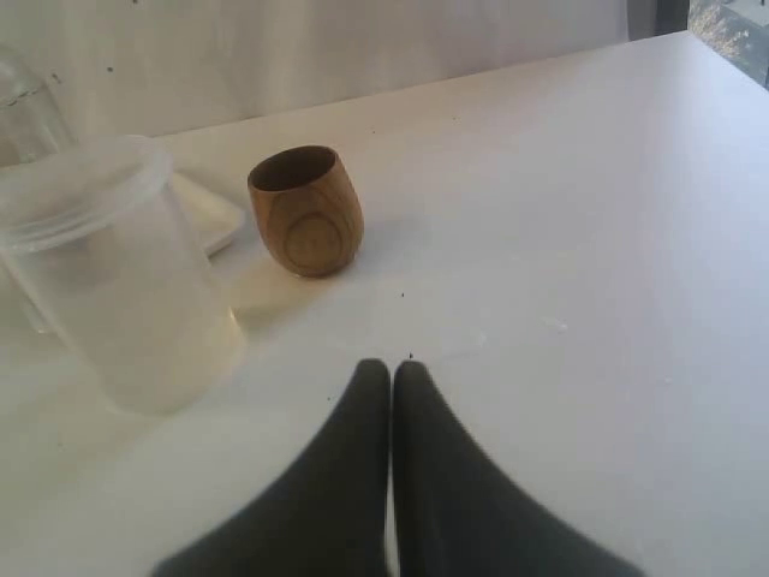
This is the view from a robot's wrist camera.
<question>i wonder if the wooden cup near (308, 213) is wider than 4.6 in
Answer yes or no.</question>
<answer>No.</answer>
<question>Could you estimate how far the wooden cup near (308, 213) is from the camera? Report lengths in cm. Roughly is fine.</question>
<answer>43 cm.</answer>
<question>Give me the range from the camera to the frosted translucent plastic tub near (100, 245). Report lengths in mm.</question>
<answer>317 mm.</answer>
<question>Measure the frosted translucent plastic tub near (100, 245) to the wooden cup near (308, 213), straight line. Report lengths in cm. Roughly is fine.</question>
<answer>15 cm.</answer>
